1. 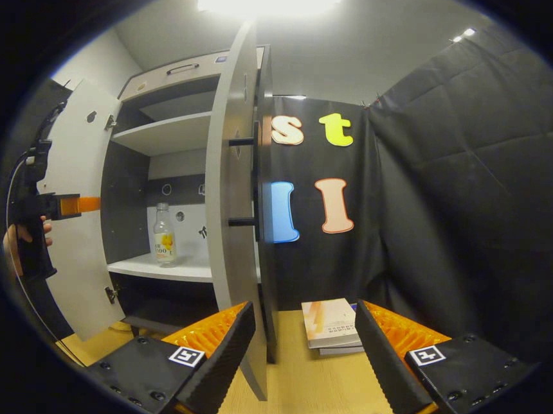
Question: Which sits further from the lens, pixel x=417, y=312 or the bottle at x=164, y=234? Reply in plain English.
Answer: Between the bottle at x=164, y=234 and pixel x=417, y=312, the object deeper in the scene is pixel x=417, y=312.

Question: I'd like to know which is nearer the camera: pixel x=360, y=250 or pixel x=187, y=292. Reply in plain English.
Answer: Checking pixel x=360, y=250 against pixel x=187, y=292, the one with less depth is pixel x=187, y=292.

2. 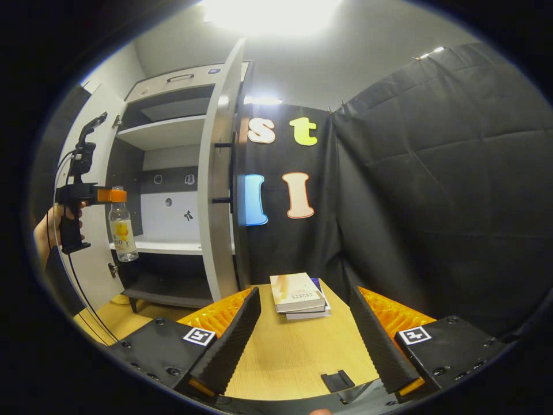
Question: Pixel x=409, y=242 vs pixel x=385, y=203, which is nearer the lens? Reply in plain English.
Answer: Of pixel x=409, y=242 and pixel x=385, y=203, the camera is closer to pixel x=409, y=242.

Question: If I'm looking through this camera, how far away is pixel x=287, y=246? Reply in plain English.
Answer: In this image, the depth of pixel x=287, y=246 is roughly 43.0 in.

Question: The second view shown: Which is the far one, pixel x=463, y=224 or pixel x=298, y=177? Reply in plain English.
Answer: In terms of distance to the camera, between pixel x=463, y=224 and pixel x=298, y=177 the larger belongs to pixel x=298, y=177.

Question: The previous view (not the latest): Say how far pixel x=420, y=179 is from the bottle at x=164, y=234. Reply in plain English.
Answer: The 3D distance between pixel x=420, y=179 and the bottle at x=164, y=234 comes to 40.4 in.

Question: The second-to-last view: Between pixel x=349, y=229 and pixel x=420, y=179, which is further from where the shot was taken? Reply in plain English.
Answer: Between pixel x=349, y=229 and pixel x=420, y=179, the one that lies farther from the camera is pixel x=349, y=229.

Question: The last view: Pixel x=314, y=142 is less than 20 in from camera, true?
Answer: no

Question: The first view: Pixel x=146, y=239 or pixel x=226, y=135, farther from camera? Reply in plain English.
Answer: Of the pair pixel x=146, y=239 and pixel x=226, y=135, the one farther out is pixel x=146, y=239.

